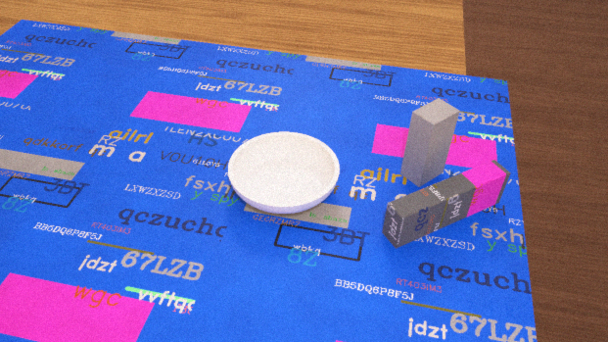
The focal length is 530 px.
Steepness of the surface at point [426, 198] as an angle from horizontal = 0 degrees
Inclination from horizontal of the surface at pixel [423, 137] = 90 degrees
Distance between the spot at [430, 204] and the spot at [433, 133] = 6.1 cm
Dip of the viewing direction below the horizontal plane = 42 degrees
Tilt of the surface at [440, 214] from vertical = 0 degrees
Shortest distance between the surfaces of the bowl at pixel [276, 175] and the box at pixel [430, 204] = 4.9 cm
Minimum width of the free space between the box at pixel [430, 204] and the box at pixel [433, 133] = 2.8 cm
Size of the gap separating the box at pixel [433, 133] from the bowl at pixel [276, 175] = 5.9 cm
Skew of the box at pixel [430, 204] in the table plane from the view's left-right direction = 29 degrees
